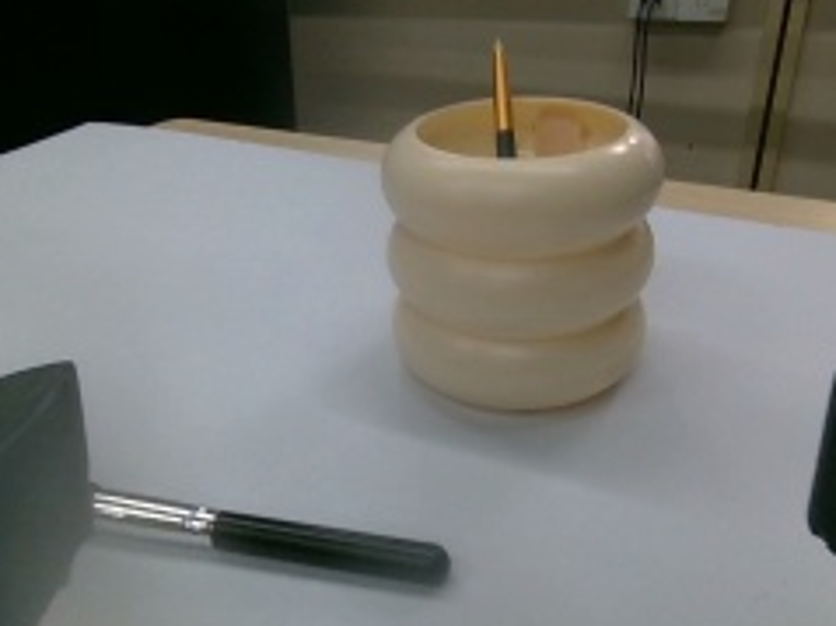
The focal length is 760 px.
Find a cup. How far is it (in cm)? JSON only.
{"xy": [522, 250], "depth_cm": 25.2}
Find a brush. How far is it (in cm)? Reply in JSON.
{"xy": [271, 536], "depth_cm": 23.3}
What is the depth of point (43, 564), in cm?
7.7
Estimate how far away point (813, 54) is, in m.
1.311
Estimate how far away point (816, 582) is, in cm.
21.5
